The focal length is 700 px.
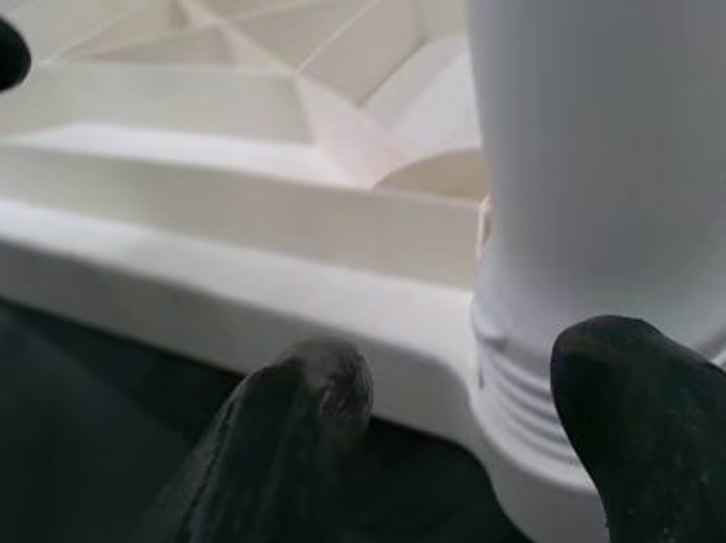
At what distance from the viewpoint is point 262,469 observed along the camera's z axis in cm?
6.5

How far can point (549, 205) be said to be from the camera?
0.109m

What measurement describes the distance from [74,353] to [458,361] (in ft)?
0.584

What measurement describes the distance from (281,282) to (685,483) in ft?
0.484

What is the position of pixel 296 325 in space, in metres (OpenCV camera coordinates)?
(-0.018, 0.015, 0.190)

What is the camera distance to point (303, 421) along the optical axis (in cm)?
7.3

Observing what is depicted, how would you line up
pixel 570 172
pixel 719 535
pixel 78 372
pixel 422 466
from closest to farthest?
1. pixel 719 535
2. pixel 570 172
3. pixel 422 466
4. pixel 78 372

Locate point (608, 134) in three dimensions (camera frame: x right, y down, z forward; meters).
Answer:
(0.035, -0.020, 0.098)

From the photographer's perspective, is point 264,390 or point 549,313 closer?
point 264,390

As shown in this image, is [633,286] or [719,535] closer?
[719,535]

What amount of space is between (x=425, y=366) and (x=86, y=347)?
6.42 inches

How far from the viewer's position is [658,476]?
0.222 ft

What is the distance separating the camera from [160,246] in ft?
0.757

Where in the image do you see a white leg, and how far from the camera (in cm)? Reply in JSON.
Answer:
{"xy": [609, 105], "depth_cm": 9.5}

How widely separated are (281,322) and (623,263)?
0.348ft

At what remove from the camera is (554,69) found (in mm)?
95

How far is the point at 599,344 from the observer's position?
3.43 inches

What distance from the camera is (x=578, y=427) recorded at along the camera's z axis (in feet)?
0.299
